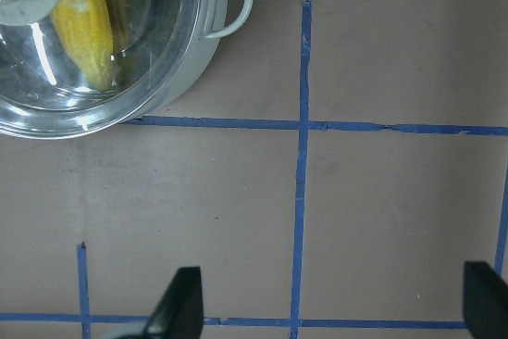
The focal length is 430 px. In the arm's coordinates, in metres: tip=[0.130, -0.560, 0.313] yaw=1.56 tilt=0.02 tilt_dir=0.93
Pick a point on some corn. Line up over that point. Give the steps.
Corn: pixel (80, 15)
Where the gripper would land: (304, 140)
Error right in the picture ≈ -0.186 m
Error up in the picture ≈ 0.126 m
Picture right, in the arm's axes = (cos(yaw), sin(yaw)) = (cos(1.56), sin(1.56)) = (0.011, 1.000)
Picture up, in the arm's axes = (-sin(yaw), cos(yaw)) = (-1.000, 0.011)
Move = error right × picture right + error up × picture up = -0.186 × (0.011, 1.000) + 0.126 × (-1.000, 0.011) = (-0.128, -0.185) m
New position = tip + move = (0.130, -0.560) + (-0.128, -0.185) = (0.002, -0.745) m
Length of the move = √((-0.128)² + (-0.185)²) = 0.225 m
Already lined up (within 0.02 m)? 0.225 ≥ 0.02, so no
